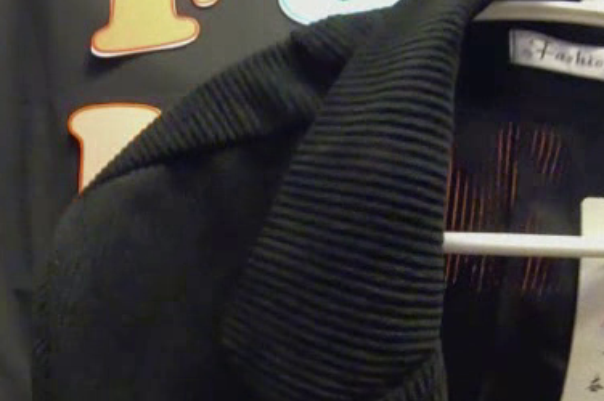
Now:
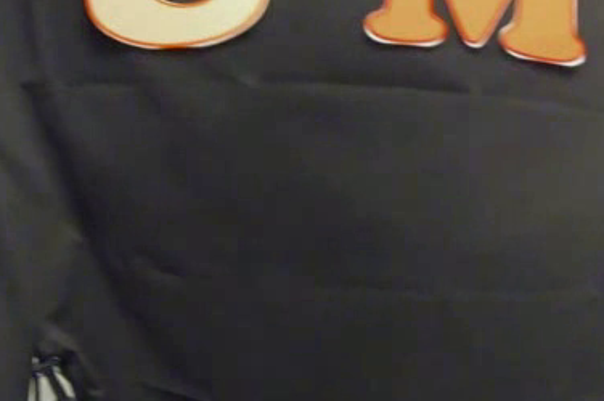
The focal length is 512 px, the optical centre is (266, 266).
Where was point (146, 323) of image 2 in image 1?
out of view
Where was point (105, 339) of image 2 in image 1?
out of view
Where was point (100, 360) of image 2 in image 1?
out of view
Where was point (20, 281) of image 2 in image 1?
out of view
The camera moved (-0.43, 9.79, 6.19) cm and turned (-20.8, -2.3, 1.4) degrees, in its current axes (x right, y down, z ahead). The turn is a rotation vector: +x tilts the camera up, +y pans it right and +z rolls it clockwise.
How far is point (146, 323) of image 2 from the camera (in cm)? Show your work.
Match in image 1: out of view, so can't triangulate
Depth ≈ 97.4 cm
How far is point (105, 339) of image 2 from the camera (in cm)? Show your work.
Match in image 1: out of view, so can't triangulate
Depth ≈ 99.1 cm
